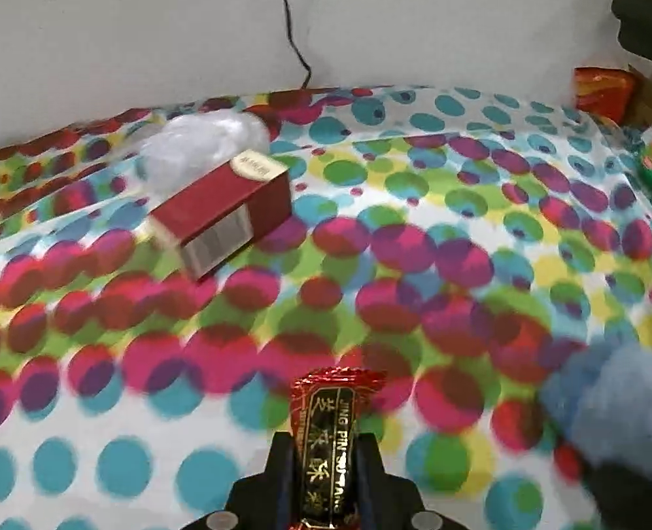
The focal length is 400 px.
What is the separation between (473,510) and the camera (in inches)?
4.34

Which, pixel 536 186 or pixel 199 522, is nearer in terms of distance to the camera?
pixel 199 522

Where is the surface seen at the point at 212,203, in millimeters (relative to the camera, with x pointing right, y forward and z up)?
(-47, 163, 27)

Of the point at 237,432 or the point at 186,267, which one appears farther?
the point at 186,267

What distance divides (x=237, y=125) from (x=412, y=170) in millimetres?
99

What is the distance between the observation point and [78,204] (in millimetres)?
206

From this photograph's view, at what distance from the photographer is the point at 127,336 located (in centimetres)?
15.4

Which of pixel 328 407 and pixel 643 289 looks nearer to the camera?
pixel 328 407

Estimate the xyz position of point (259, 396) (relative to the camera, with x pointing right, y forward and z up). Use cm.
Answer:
(-2.4, 13.9, -4.7)

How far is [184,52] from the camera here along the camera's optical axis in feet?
0.800

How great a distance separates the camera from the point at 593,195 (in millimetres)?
221

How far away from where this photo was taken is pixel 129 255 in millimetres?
184

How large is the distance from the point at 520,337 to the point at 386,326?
59 mm

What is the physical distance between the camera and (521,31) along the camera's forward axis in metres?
0.257

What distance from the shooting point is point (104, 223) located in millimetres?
199

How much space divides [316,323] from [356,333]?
0.65 inches

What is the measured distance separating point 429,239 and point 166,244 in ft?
0.392

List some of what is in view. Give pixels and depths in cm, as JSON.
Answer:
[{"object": "dark red box", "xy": [225, 218], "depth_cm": 16.3}, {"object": "dotted tablecloth", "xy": [67, 474], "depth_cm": 11.5}]
